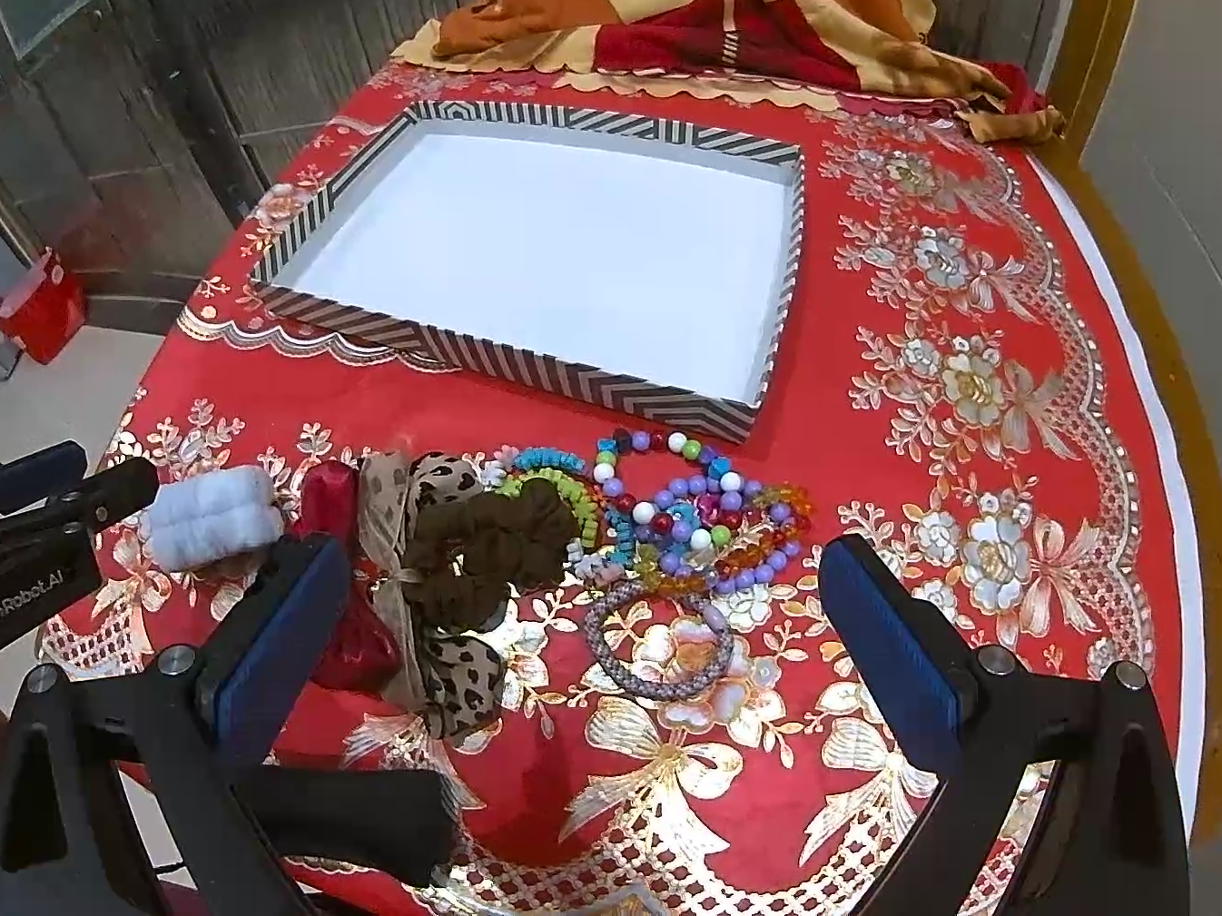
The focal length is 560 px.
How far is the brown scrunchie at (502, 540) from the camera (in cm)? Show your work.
Actual size ≈ 5.0 cm
Opposite edges: (473, 497), (502, 605)
Size in pixels = √((502 − 473)² + (605 − 497)²) = 112 px
Distance = focal length × actual size / size in pixels = 560 × 5.0 / 112 = 25.0 cm
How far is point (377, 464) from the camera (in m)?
0.244
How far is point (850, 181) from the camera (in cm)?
38.5
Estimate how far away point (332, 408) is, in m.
0.304
